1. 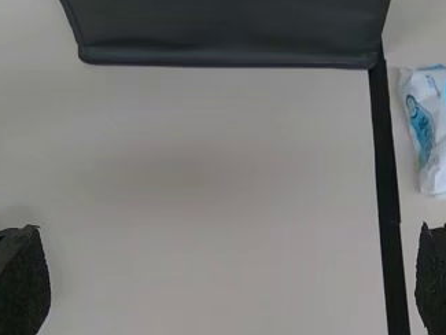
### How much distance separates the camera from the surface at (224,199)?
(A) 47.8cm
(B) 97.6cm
(A) 47.8cm

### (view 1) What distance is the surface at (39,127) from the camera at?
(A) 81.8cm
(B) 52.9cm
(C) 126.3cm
(B) 52.9cm

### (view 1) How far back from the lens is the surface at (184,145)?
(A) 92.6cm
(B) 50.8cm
(B) 50.8cm

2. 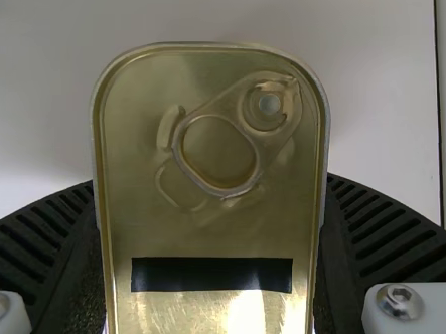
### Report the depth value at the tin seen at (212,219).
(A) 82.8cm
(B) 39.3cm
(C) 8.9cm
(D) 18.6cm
(C) 8.9cm

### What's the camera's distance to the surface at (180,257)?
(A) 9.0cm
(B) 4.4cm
(A) 9.0cm

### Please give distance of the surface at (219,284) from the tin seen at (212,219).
1.6cm.

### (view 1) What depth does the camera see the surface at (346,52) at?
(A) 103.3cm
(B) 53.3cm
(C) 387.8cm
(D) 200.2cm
(B) 53.3cm

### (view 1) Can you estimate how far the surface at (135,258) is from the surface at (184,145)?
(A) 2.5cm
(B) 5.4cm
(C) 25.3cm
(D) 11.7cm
(D) 11.7cm

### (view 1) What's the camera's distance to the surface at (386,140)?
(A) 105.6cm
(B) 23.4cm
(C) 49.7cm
(C) 49.7cm

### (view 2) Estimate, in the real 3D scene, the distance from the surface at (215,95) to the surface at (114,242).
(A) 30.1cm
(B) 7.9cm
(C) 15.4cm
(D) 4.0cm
(D) 4.0cm

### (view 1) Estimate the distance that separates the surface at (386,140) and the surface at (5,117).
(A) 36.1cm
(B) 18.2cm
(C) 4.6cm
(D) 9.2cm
(A) 36.1cm

